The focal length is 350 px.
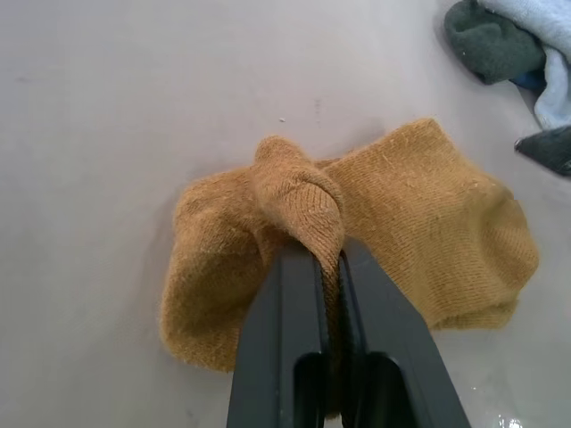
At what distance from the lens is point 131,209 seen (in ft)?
0.391

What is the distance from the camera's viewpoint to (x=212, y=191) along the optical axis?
4.38 inches

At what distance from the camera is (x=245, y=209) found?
0.335ft

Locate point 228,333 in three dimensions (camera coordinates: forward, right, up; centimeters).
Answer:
(9.6, -1.6, -3.2)

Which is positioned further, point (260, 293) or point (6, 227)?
point (6, 227)

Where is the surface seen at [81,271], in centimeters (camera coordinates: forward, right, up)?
(10.5, -6.3, -1.6)

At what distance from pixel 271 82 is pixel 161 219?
0.094m

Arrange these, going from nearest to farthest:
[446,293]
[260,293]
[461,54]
[260,293], [446,293], [461,54]

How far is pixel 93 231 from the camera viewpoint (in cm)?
11.1

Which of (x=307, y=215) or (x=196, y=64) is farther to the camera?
(x=196, y=64)

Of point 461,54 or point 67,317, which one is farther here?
point 461,54

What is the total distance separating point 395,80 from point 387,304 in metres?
0.191

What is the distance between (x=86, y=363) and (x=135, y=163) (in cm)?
6.8

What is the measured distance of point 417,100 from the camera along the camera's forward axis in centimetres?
22.1

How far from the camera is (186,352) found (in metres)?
0.093

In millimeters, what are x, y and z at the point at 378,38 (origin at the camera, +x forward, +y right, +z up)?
(232, 61, 121)

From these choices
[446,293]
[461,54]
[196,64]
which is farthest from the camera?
[461,54]

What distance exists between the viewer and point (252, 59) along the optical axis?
0.176m

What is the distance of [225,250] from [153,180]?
52mm

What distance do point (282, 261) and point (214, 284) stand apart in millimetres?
27

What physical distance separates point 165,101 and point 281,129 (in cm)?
5.2

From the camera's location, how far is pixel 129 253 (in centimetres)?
11.2

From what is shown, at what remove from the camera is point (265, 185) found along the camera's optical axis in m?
0.098
